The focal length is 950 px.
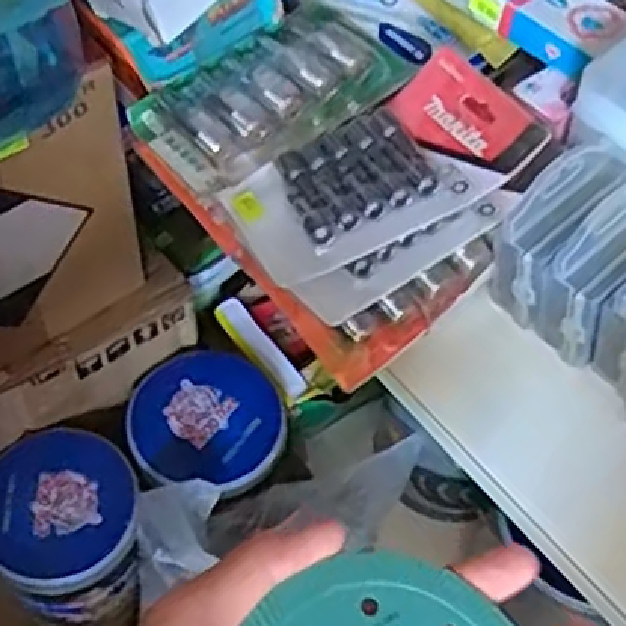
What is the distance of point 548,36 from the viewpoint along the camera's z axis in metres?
0.500

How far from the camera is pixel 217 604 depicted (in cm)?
28.6

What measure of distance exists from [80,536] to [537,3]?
0.437 metres

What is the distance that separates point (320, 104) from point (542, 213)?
0.128 metres

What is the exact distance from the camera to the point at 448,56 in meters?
0.502

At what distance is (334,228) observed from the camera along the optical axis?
1.468 feet

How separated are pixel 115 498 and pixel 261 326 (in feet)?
0.629

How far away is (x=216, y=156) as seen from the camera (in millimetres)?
484

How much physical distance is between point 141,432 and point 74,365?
7.0 cm

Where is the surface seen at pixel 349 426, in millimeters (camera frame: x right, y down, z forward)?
(28, 92, 783)

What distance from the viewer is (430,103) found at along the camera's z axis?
1.624 ft

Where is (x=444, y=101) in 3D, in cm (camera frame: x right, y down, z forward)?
(6.6, -10.8, 49.2)

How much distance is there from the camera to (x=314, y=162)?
1.559ft

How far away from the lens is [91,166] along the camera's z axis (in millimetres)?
563

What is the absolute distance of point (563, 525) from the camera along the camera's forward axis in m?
0.462

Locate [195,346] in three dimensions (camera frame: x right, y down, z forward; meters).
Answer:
(-0.092, 0.026, 0.731)
